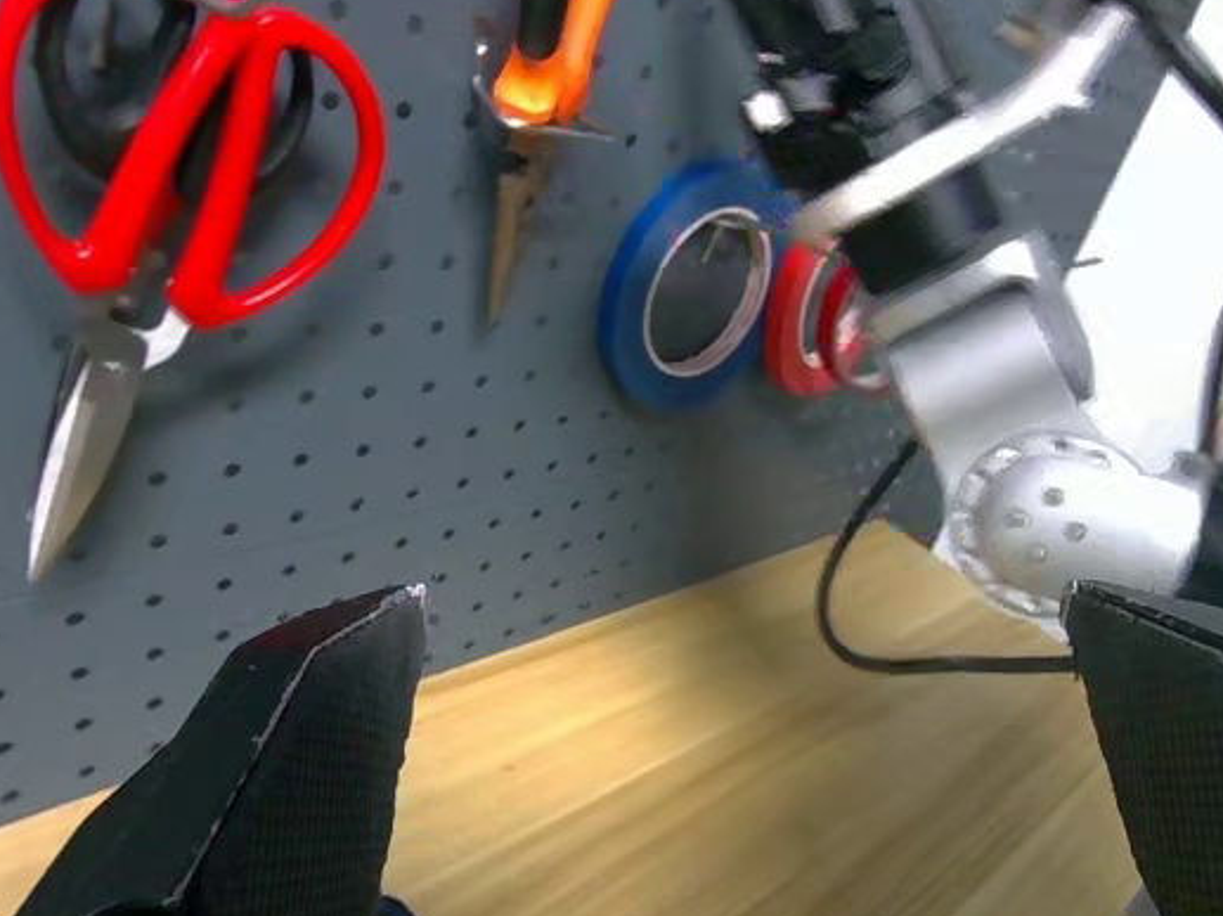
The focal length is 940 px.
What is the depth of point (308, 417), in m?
0.320
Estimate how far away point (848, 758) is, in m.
0.494
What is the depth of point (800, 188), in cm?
29.7
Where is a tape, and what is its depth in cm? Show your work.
Location: (739, 195)
Edge pixels: (663, 411), (714, 162)
Apparent size = √((714 - 663)² + (411 - 162)²) = 254 px
Physical size ≈ 11.1 cm
Depth = focal length · physical size / apparent size = 940 · 11.1 / 254 = 41.1 cm
